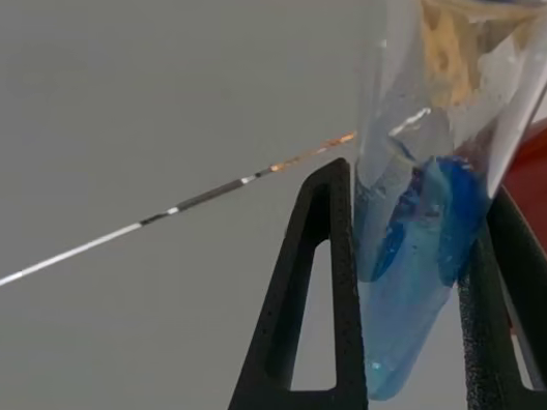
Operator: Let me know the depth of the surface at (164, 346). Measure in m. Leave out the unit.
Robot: 0.451
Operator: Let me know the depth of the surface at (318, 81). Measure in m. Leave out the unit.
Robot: 0.455
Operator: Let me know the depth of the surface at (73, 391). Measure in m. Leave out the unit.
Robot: 0.446
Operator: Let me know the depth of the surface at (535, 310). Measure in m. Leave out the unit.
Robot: 0.093
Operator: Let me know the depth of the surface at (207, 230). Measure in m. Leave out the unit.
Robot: 0.451
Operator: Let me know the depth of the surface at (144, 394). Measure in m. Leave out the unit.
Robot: 0.451
